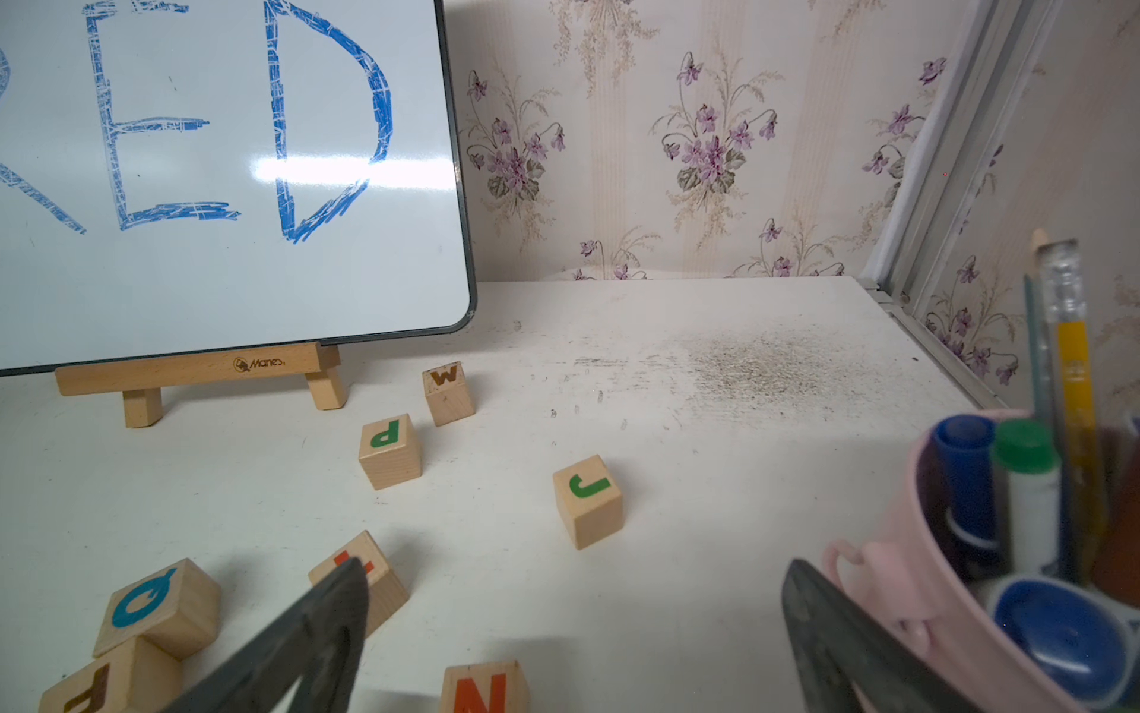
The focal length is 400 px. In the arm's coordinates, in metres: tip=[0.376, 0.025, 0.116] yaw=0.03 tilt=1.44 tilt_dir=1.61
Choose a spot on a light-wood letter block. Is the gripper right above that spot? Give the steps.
Light-wood letter block: pixel (588, 494)
Where the gripper would land: below the image
Gap right in the image ≈ 0.001 m
Gap up in the image ≈ 0.086 m
Image right, in the arm's axes = (cos(yaw), sin(yaw)) = (cos(0.03), sin(0.03)) = (1.000, 0.030)
Image up, in the arm's axes = (-sin(yaw), cos(yaw)) = (-0.030, 1.000)
Move = gap right × image right + gap up × image up = 0.001 × (1.000, 0.030) + 0.086 × (-0.030, 1.000) = (-0.002, 0.086) m
Target = tip + move = (0.376, 0.025) + (-0.002, 0.086) = (0.374, 0.111) m
Distance to move = √((-0.002)² + 0.086²) = 0.086 m
Lined up (within 0.02 m)? 0.086 ≥ 0.02, so no
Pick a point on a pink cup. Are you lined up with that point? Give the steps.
Pink cup: pixel (904, 585)
Where the gripper would land: below the image
Gap right in the image ≈ 0.081 m
Gap up in the image ≈ 0.003 m
Image right, in the arm's axes = (cos(yaw), sin(yaw)) = (cos(0.03), sin(0.03)) = (1.000, 0.030)
Image up, in the arm's axes = (-sin(yaw), cos(yaw)) = (-0.030, 1.000)
Move = gap right × image right + gap up × image up = 0.081 × (1.000, 0.030) + 0.003 × (-0.030, 1.000) = (0.081, 0.005) m
Target = tip + move = (0.376, 0.025) + (0.081, 0.005) = (0.457, 0.030) m
Distance to move = √(0.081² + 0.005²) = 0.081 m
Lined up (within 0.02 m)? 0.081 ≥ 0.02, so no
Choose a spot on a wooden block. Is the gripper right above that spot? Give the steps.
Wooden block: pixel (168, 607)
Where the gripper would land: below the image
Gap right in the image ≈ -0.192 m
Gap up in the image ≈ 0.039 m
Image right, in the arm's axes = (cos(yaw), sin(yaw)) = (cos(0.03), sin(0.03)) = (1.000, 0.030)
Image up, in the arm's axes = (-sin(yaw), cos(yaw)) = (-0.030, 1.000)
Move = gap right × image right + gap up × image up = -0.192 × (1.000, 0.030) + 0.039 × (-0.030, 1.000) = (-0.193, 0.033) m
Target = tip + move = (0.376, 0.025) + (-0.193, 0.033) = (0.183, 0.058) m
Distance to move = √((-0.193)² + 0.033²) = 0.196 m
Lined up (within 0.02 m)? 0.196 ≥ 0.02, so no
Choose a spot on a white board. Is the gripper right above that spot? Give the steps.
White board: pixel (231, 194)
Where the gripper would land: below the image
Gap right in the image ≈ -0.247 m
Gap up in the image ≈ 0.248 m
Image right, in the arm's axes = (cos(yaw), sin(yaw)) = (cos(0.03), sin(0.03)) = (1.000, 0.030)
Image up, in the arm's axes = (-sin(yaw), cos(yaw)) = (-0.030, 1.000)
Move = gap right × image right + gap up × image up = -0.247 × (1.000, 0.030) + 0.248 × (-0.030, 1.000) = (-0.254, 0.241) m
Target = tip + move = (0.376, 0.025) + (-0.254, 0.241) = (0.122, 0.266) m
Distance to move = √((-0.254)² + 0.241²) = 0.350 m
Lined up (within 0.02 m)? 0.350 ≥ 0.02, so no
